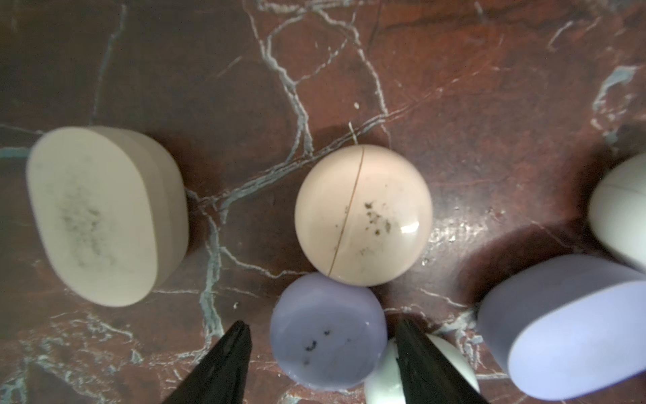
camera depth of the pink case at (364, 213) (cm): 7.4
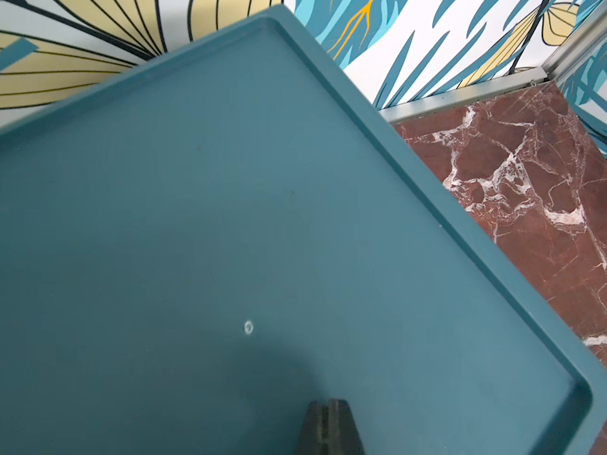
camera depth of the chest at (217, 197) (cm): 13.0
